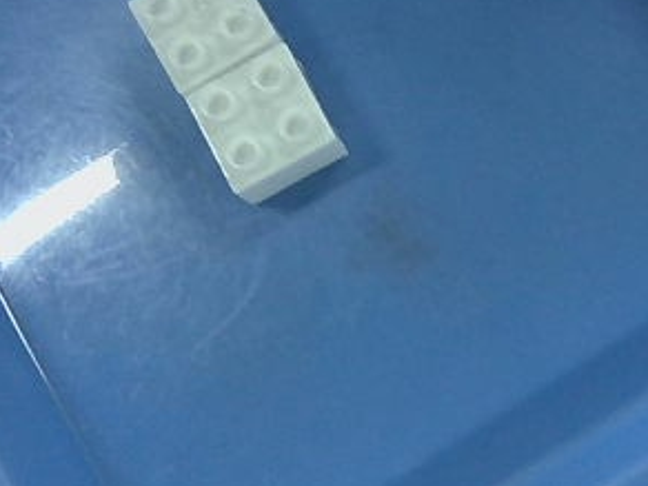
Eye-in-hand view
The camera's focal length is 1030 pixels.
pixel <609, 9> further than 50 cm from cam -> No.
